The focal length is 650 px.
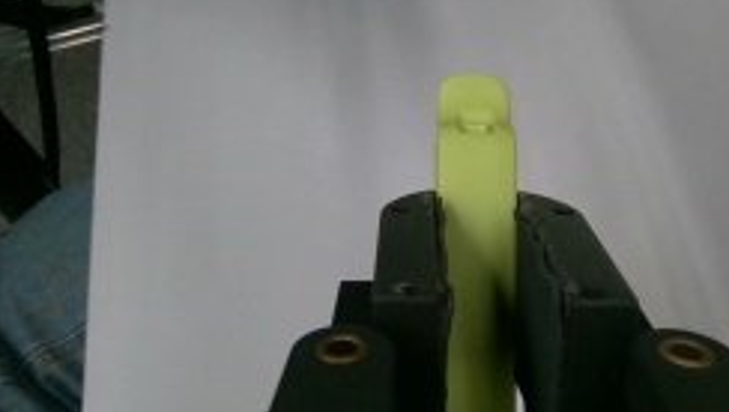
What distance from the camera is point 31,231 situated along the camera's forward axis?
364 millimetres

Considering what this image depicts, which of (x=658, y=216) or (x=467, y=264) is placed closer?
(x=467, y=264)

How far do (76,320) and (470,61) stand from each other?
0.739 ft

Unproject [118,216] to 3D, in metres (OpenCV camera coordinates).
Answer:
(-0.091, 0.004, 0.247)

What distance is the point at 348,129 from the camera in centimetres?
24.0

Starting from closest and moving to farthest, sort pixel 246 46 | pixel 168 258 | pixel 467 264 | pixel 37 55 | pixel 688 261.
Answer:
1. pixel 467 264
2. pixel 688 261
3. pixel 168 258
4. pixel 246 46
5. pixel 37 55

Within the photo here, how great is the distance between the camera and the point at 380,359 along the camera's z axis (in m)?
0.064

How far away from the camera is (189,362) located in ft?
0.712

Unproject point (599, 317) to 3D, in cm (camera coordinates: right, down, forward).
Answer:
(2.4, 1.1, 6.4)

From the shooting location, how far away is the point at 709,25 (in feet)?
0.729

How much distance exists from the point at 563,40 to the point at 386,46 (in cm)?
6.7

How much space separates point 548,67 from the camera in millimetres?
231

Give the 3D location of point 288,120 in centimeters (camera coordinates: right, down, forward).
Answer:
(-2.8, -3.2, 24.8)

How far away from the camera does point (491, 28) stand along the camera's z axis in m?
0.244

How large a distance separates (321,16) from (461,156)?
0.192 metres

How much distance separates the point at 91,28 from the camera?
1118 millimetres

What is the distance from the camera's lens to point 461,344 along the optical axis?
0.087m

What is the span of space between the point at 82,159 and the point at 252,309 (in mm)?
915

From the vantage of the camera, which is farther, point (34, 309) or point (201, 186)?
point (34, 309)

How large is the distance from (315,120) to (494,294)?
0.167 m

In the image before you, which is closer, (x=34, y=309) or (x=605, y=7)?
(x=605, y=7)

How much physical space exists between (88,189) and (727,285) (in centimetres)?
32.4

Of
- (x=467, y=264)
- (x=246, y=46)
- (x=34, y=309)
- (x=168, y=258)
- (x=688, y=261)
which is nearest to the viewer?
(x=467, y=264)
